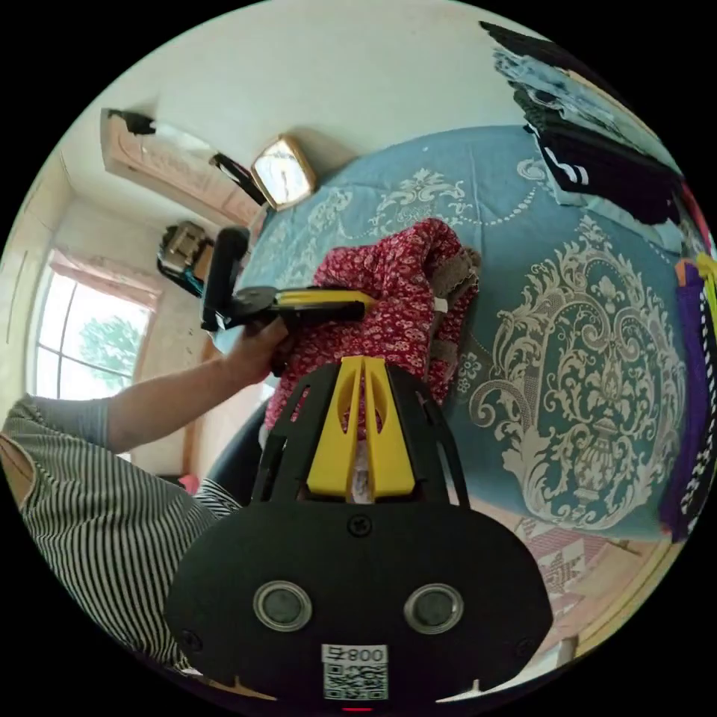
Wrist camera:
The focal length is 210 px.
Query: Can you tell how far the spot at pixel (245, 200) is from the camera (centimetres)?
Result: Roughly 138.4 centimetres from the viewpoint.
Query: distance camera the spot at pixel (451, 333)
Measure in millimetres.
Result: The depth is 307 millimetres.
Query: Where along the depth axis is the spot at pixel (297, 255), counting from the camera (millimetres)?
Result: 766 millimetres.
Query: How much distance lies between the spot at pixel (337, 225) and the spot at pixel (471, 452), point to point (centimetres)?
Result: Straight line: 78.0 centimetres.
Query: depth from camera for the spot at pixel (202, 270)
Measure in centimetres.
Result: Its depth is about 204.3 centimetres.
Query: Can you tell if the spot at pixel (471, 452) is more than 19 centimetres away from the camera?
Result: yes
